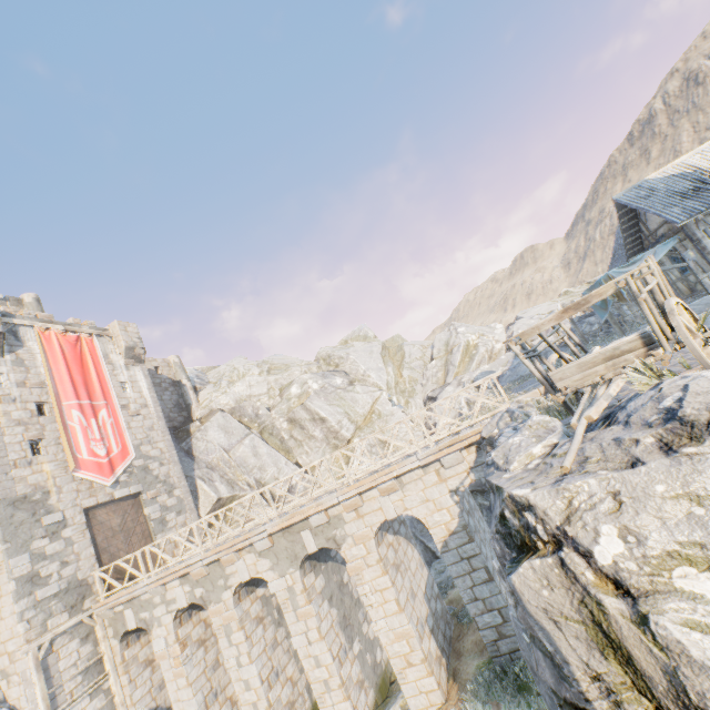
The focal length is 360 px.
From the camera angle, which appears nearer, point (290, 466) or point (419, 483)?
point (419, 483)

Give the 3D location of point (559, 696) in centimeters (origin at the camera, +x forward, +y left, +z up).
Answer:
(432, -249, -416)

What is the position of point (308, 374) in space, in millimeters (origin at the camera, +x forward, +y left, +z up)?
(33375, 4328, -1825)

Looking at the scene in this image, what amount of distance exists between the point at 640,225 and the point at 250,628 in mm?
25577

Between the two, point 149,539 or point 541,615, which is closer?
point 541,615

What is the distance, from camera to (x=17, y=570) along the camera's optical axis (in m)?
13.3

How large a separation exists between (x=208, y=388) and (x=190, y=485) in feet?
33.5

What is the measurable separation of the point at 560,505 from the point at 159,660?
1764 centimetres

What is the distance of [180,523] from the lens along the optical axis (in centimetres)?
2012

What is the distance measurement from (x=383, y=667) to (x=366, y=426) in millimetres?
17185

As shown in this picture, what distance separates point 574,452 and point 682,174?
2080 centimetres

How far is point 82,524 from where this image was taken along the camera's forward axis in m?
15.9

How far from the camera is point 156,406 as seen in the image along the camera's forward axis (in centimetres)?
2269

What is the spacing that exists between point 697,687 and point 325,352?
35.8 m

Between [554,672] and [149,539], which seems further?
[149,539]

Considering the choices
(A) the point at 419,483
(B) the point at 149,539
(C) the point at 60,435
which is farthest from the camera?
(B) the point at 149,539

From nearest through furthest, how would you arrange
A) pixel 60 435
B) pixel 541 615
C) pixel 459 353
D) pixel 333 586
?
pixel 541 615 → pixel 333 586 → pixel 60 435 → pixel 459 353

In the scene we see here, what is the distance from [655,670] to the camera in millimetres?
2221

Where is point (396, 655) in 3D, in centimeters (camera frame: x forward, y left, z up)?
(1098, -129, -929)

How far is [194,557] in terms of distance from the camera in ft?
44.8

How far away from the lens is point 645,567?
2.30 metres

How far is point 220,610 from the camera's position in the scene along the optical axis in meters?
13.0

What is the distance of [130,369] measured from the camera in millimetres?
22344
